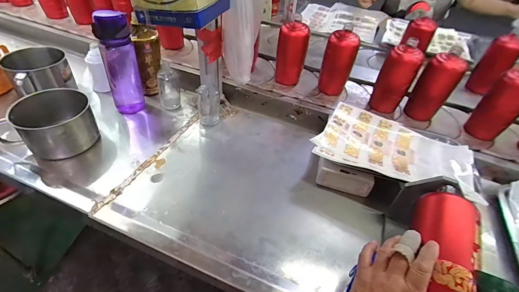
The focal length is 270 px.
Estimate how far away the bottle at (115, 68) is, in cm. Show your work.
Edges: (105, 9), (132, 113)
Physical size: about 24.9 cm
Size in the image = sqrt((132 - 105)^2 + (113 - 9)^2) = 107 px
Distance = focal length * physical size / size in the image = 270 * 24.9 / 107 = 62.8 cm
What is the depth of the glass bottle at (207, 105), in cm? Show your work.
Edges: (209, 85), (209, 126)
Physical size: about 10.6 cm
Size in the image = 126 - 85 = 41 px
Distance = focal length * physical size / size in the image = 270 * 10.6 / 41 = 69.8 cm
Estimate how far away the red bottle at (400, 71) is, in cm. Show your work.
Edges: (416, 38), (375, 111)
Physical size: about 23.3 cm
Size in the image = sqrt((416 - 375)^2 + (111 - 38)^2) = 84 px
Distance = focal length * physical size / size in the image = 270 * 23.3 / 84 = 74.9 cm
